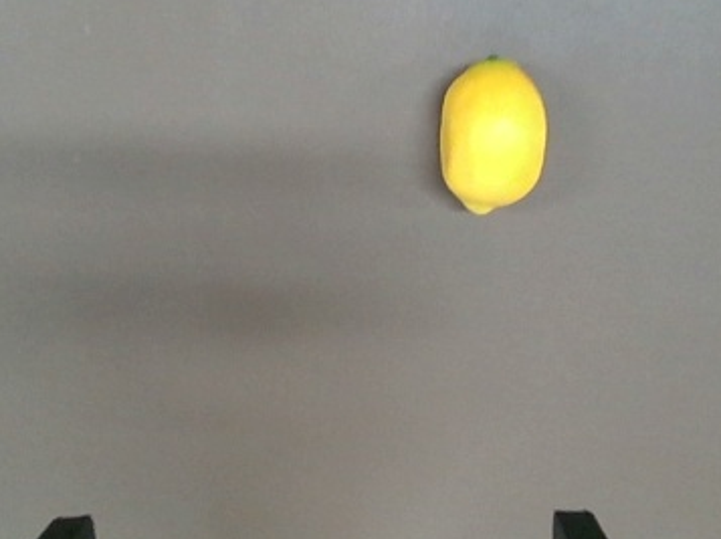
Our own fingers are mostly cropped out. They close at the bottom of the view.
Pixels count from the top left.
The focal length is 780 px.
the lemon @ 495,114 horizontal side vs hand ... Right.
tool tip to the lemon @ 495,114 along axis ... 11.1 inches.
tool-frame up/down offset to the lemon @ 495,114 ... 3.9 inches up.
